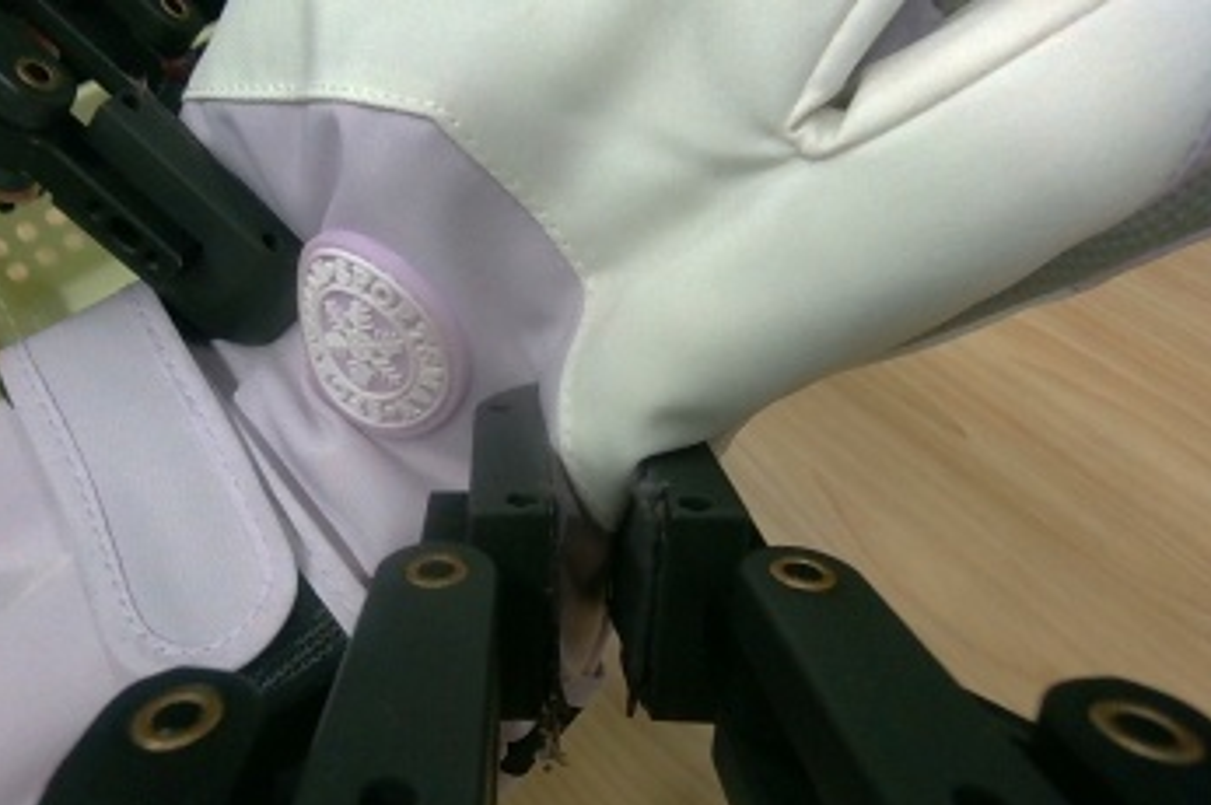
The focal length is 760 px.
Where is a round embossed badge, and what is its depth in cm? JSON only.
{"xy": [379, 344], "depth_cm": 9.6}
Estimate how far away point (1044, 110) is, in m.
0.060
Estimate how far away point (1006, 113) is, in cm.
6.1
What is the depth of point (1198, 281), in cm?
32.9
